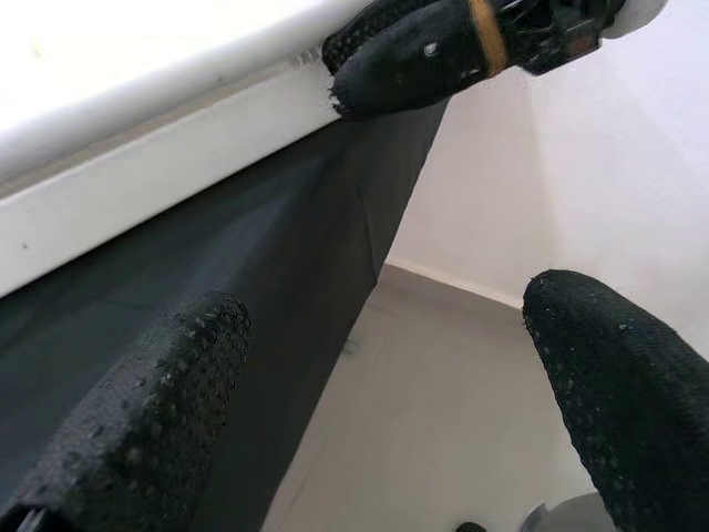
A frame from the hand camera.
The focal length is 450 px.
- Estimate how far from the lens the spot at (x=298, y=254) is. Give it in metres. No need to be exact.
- The spot at (x=298, y=254) has a depth from the camera of 0.20 m.
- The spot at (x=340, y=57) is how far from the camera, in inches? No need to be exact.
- Looking through the camera, the spot at (x=340, y=57) is about 7 in away.
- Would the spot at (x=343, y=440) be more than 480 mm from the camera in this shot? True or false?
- true
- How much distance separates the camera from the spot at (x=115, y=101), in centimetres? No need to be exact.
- From the viewpoint of this photo, the spot at (x=115, y=101) is 15 cm away.
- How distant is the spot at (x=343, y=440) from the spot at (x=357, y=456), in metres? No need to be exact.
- The distance of the spot at (x=357, y=456) from the spot at (x=343, y=440) is about 0.04 m.
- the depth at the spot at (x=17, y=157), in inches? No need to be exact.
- Seen from the camera, the spot at (x=17, y=157) lies at a depth of 5 in.
